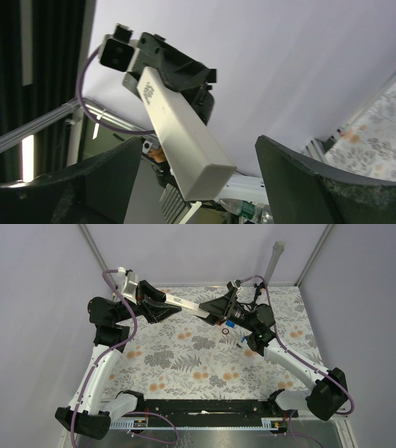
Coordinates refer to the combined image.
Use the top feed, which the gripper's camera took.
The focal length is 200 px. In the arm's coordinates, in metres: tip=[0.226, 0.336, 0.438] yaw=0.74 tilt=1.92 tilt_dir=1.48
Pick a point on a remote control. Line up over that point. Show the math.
Remote control: at (182, 126)
Spot straight below the gripper: (198, 139)
Error right in the picture ≈ 0.005 m, after correcting for the viewing angle (in raw pixels, the point is left of the landing spot)
Error up in the picture ≈ -0.018 m, after correcting for the viewing angle (in raw pixels, the point is above the landing spot)
Picture right, in the arm's axes = (cos(yaw), sin(yaw)) = (cos(0.74), sin(0.74)) = (0.738, 0.674)
Picture up, in the arm's axes = (-sin(yaw), cos(yaw)) = (-0.674, 0.738)
Move = error right · picture right + error up · picture up = 0.005 · (0.738, 0.674) + (-0.018) · (-0.674, 0.738) = (0.016, -0.010) m
New position = tip + move = (0.226, 0.336) + (0.016, -0.010) = (0.242, 0.326) m
Length of the move = √(0.016² + (-0.010)²) = 0.019 m
Lined up before the move (within 0.02 m)? 0.019 < 0.02, so yes
